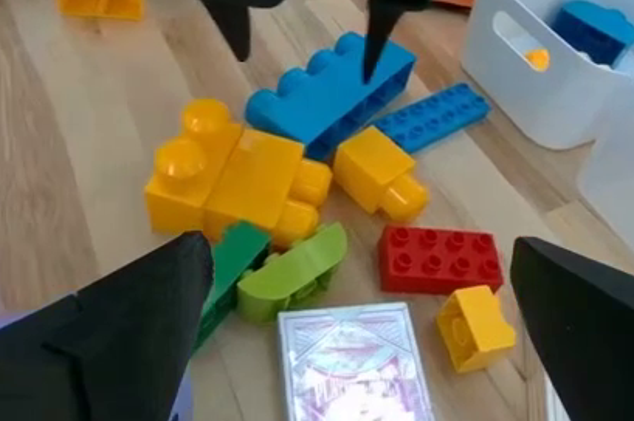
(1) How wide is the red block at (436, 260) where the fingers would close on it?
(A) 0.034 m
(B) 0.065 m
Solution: (A) 0.034 m
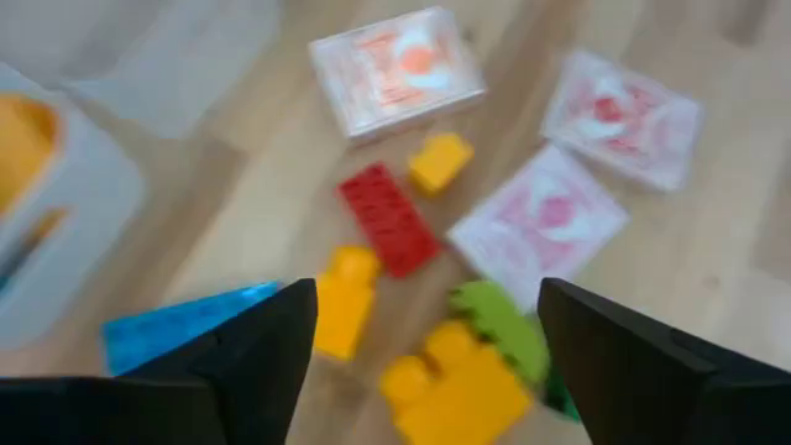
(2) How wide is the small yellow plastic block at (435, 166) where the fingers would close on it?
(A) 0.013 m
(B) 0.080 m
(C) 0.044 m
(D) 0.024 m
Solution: (D) 0.024 m
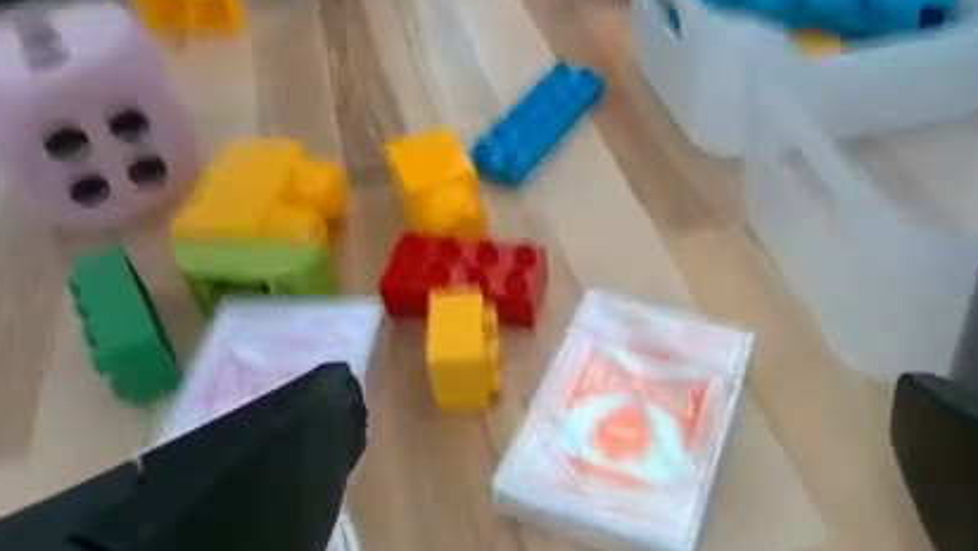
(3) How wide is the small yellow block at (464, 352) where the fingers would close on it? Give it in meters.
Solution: 0.026 m
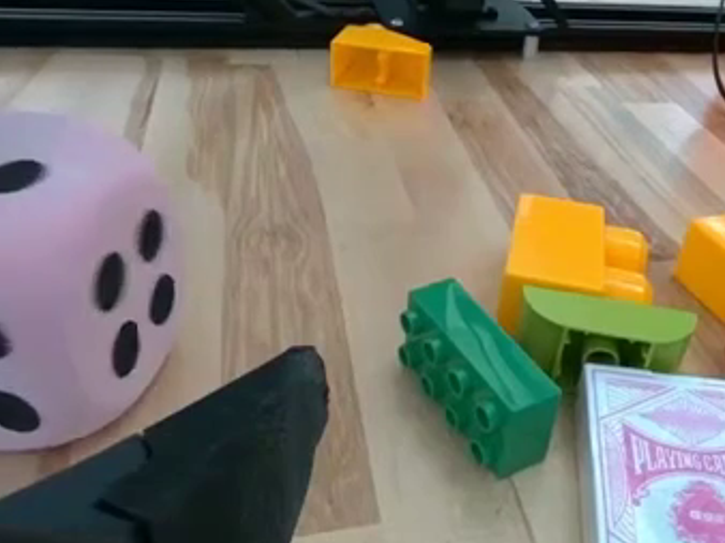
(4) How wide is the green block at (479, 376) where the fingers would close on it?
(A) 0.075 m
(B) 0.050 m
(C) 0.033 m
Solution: (C) 0.033 m
